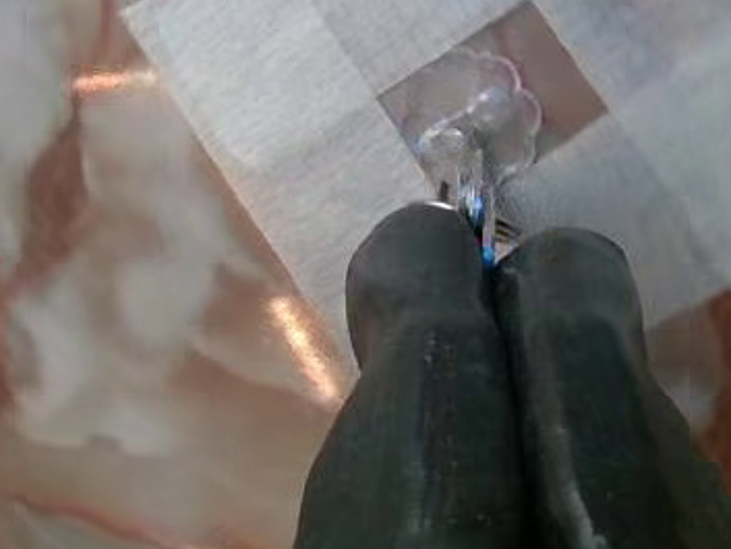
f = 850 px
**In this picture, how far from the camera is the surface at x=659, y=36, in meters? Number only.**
0.121

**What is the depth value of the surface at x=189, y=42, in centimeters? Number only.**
15.3

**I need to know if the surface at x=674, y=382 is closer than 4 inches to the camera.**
no

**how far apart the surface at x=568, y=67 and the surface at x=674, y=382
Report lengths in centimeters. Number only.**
5.7

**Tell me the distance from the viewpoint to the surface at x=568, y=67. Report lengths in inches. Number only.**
5.0

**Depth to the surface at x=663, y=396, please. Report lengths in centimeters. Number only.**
7.3

